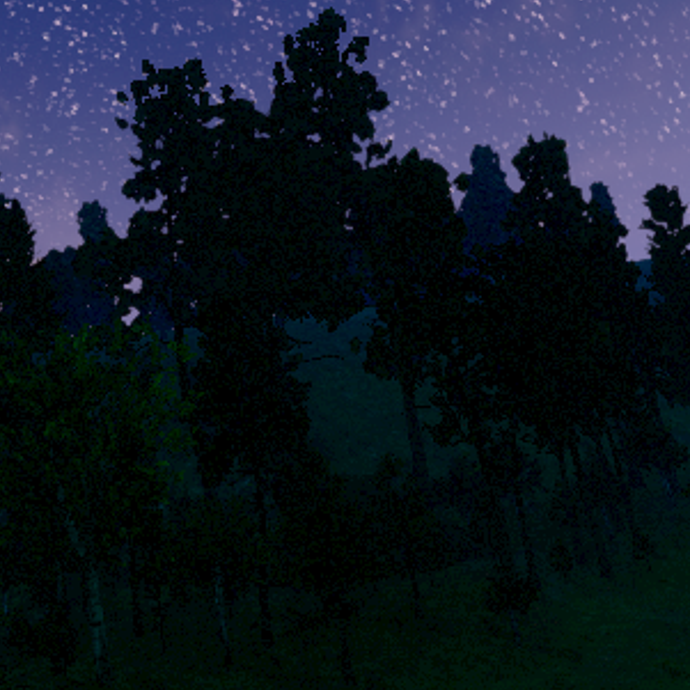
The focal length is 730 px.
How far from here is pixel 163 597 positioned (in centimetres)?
7069

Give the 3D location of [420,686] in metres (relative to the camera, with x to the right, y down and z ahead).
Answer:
(3.70, 20.16, 48.84)

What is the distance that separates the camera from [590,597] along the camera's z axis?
65563mm

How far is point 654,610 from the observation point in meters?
62.5

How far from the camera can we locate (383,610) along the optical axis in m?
59.1

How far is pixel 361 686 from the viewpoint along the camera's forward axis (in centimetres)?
4864

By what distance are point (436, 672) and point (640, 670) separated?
11571 mm

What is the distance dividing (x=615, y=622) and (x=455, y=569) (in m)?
15.4

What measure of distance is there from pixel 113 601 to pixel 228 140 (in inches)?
1831

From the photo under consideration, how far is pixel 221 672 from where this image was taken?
4821 cm

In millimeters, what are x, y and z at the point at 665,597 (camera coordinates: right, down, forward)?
(23718, 18949, 66318)

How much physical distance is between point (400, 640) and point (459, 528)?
2552 centimetres

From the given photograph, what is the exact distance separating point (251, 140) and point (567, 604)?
49869 mm

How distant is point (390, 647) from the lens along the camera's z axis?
54045mm

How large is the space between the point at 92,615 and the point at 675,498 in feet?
216

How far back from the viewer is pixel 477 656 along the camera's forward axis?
174 feet

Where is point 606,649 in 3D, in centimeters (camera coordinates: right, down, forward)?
(1577, 1909, 5443)

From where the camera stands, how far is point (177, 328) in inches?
2791
